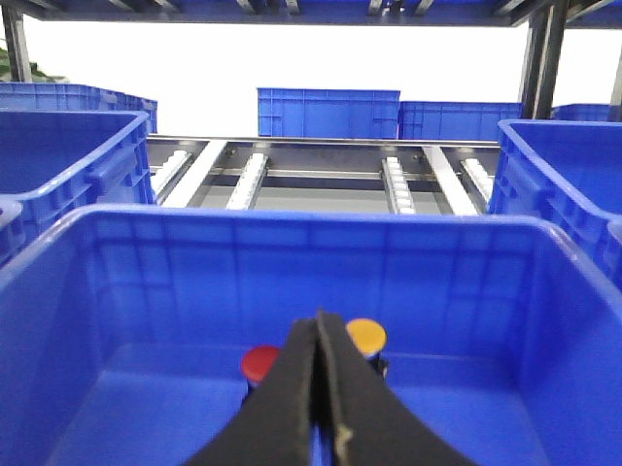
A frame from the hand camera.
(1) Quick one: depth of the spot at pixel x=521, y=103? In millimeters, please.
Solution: Roughly 1781 mm from the viewpoint.
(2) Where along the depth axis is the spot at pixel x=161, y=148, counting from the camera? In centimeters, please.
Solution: Somewhere near 110.3 cm.
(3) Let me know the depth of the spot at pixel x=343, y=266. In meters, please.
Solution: Estimated at 0.447 m.
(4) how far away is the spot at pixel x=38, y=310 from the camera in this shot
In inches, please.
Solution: The spot at pixel x=38, y=310 sits about 14.4 in away.
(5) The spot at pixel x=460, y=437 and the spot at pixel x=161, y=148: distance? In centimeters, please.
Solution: I'd say 90.4 cm.
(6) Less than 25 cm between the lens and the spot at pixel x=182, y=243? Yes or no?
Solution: no
